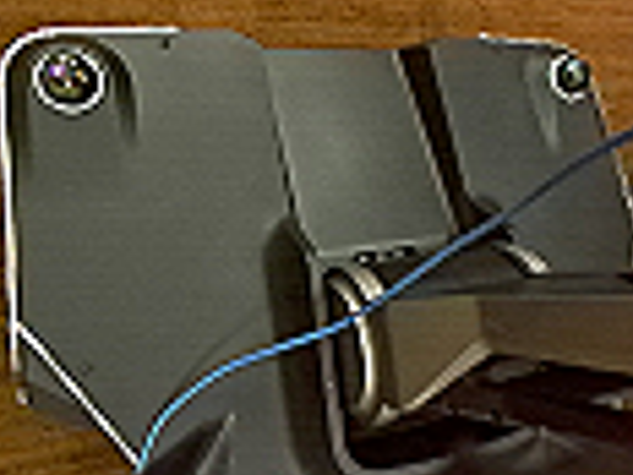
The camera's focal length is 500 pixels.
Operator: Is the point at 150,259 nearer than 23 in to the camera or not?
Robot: yes
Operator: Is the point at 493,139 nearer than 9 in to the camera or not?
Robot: no
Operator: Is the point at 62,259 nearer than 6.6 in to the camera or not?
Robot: no
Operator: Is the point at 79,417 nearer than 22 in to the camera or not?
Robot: yes
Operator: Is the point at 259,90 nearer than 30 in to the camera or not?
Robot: yes
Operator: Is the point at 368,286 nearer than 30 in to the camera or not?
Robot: yes
